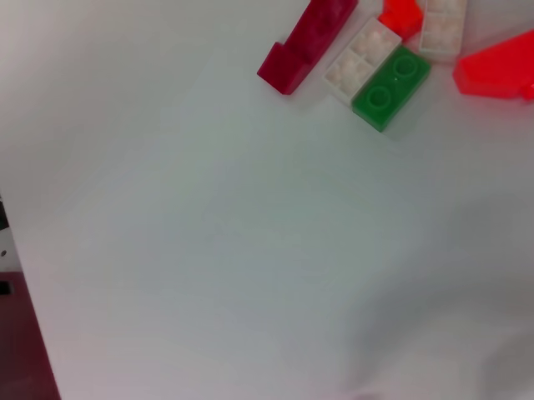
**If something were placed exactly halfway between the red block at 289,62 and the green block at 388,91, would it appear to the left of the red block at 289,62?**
no

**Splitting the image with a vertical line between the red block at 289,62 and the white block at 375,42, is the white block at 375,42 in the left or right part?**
right

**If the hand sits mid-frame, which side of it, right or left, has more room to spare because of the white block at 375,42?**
left

